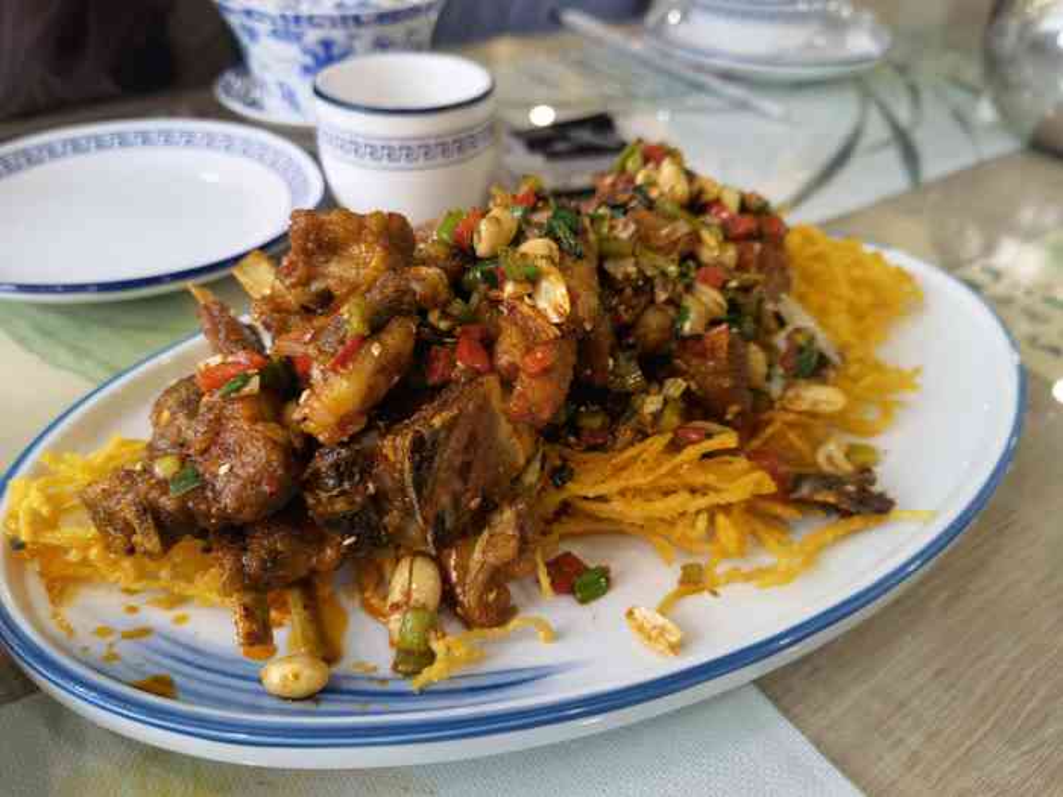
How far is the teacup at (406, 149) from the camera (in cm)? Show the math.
Opposite edges: (315, 137), (500, 137)
Actual size ≈ 8.1 cm
Size in pixels = 500 − 315 = 185 px
Focal length ≈ 830 px
Depth = focal length × actual size ÷ size in pixels = 830 × 8.1 ÷ 185 = 36.3 cm
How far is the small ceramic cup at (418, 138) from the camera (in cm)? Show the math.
Opposite edges: (316, 138), (501, 138)
Actual size ≈ 8.0 cm
Size in pixels = 501 − 316 = 185 px
Depth = focal length × actual size ÷ size in pixels = 830 × 8.0 ÷ 185 = 35.9 cm
